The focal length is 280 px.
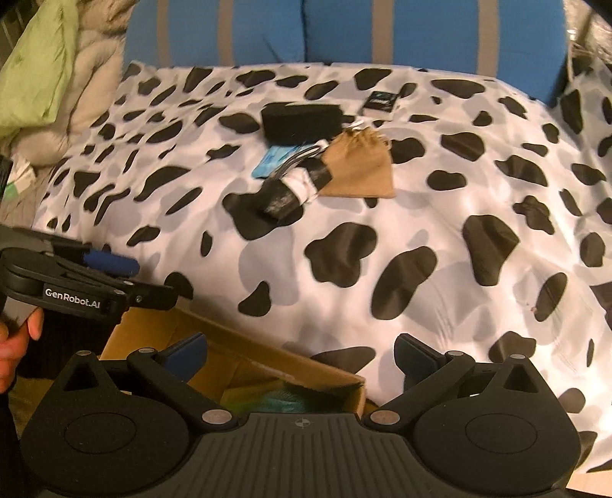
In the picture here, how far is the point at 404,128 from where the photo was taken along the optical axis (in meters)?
0.385

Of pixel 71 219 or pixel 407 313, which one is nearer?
pixel 407 313

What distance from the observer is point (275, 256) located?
294 mm

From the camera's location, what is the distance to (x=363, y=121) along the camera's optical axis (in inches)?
16.39

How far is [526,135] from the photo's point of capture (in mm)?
322

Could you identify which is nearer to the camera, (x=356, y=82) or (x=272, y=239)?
(x=272, y=239)

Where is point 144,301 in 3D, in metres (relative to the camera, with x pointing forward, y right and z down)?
(0.172, -0.106, 0.023)

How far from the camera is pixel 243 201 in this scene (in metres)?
0.341

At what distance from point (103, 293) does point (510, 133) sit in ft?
1.745

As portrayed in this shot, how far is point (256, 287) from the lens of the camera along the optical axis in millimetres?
291

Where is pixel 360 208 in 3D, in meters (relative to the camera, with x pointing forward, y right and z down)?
(0.307, 0.064, -0.065)

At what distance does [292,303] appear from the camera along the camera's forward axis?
276 millimetres

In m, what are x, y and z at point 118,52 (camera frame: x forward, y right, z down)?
(0.558, -0.567, -0.663)

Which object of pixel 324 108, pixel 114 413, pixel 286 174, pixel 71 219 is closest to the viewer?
pixel 114 413

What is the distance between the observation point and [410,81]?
447 mm

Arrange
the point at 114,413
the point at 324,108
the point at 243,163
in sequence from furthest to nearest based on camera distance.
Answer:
the point at 243,163 > the point at 324,108 > the point at 114,413

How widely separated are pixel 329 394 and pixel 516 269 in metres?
0.225

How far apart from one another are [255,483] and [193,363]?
0.264ft

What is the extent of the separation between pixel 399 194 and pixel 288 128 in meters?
0.173

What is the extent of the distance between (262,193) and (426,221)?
0.588 ft

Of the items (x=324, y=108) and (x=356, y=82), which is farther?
(x=356, y=82)

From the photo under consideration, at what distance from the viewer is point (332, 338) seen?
0.855 feet

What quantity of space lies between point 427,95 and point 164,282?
0.524 m
